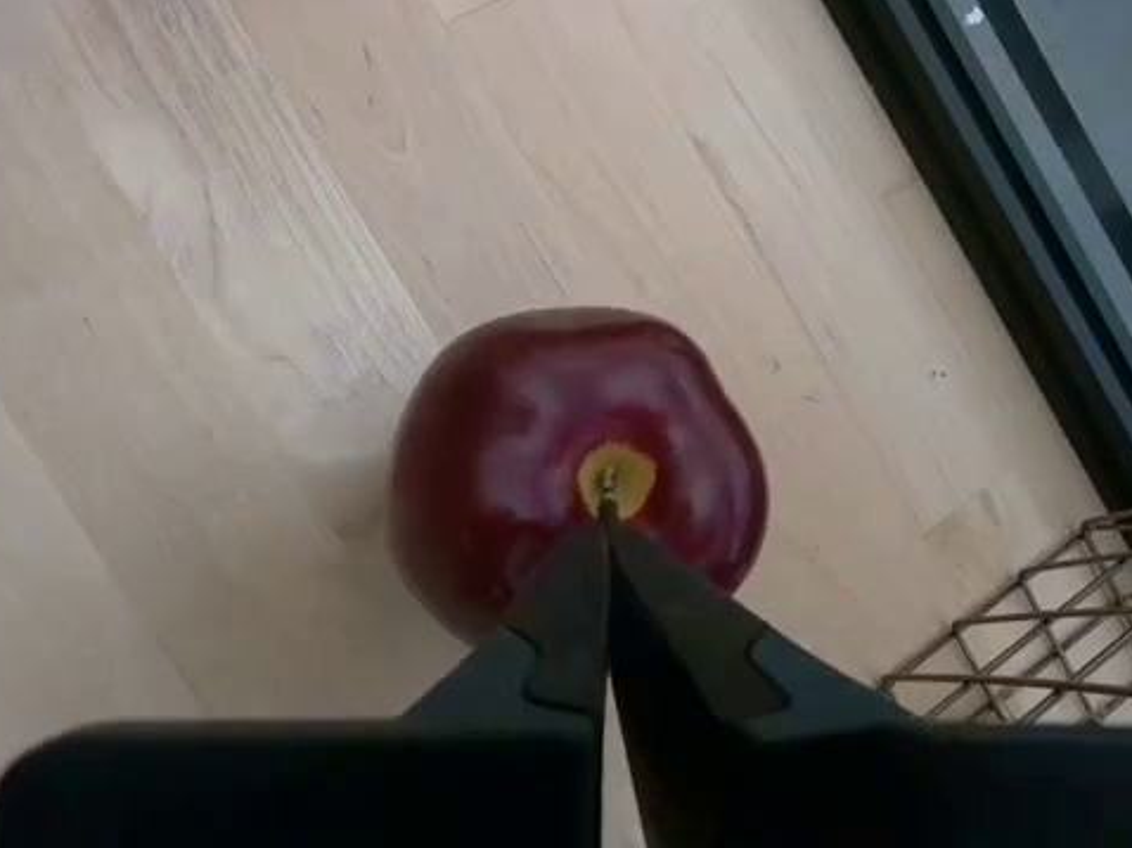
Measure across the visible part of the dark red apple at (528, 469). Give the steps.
Physical span ≈ 6.2 cm
Opposite edges: (391, 495), (748, 429)
Apparent span = √((748 − 391)² + (495 − 429)²) = 363 px
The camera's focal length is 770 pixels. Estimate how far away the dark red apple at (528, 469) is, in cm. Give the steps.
Depth = focal length × physical span / apparent span = 770 × 6.2 / 363 = 13.2 cm
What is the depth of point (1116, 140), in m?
1.38
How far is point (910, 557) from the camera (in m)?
0.23
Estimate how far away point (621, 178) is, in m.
0.21
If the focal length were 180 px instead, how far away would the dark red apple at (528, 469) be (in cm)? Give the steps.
Depth = focal length × physical span / apparent span = 180 × 6.2 / 363 = 3.1 cm
